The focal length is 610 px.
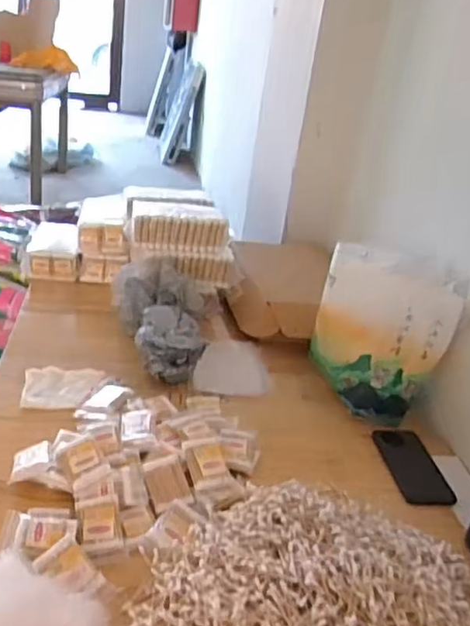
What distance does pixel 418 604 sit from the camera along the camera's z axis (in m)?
0.628

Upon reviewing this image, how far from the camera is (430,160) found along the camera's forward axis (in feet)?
3.587

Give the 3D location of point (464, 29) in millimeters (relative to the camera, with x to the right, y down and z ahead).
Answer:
(356, -446, 1005)

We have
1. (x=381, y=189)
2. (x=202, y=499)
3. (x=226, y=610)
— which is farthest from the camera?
(x=381, y=189)

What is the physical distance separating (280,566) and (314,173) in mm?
947

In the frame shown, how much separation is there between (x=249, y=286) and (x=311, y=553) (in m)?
0.600

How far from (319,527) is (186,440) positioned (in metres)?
0.218

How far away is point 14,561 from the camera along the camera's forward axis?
0.635 m

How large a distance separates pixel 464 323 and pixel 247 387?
1.146 feet

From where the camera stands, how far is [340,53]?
1.294 meters

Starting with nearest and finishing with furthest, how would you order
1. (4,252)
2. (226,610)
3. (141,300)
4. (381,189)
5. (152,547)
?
(226,610) → (152,547) → (141,300) → (381,189) → (4,252)

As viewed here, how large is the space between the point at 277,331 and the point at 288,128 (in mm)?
579

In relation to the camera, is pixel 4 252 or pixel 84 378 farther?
pixel 4 252

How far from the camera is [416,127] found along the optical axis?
3.692 feet

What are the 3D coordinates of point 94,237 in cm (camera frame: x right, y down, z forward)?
(-30.5, -16.3, 128.5)

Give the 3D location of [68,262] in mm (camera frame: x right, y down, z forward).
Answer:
(-364, -111, 1291)

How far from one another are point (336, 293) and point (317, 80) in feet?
1.973

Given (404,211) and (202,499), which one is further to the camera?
(404,211)

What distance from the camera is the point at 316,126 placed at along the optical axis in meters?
1.366

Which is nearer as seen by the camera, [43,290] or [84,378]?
[84,378]

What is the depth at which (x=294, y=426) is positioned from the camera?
0.958 m

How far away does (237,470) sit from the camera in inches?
32.87

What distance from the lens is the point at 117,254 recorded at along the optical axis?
4.252 feet
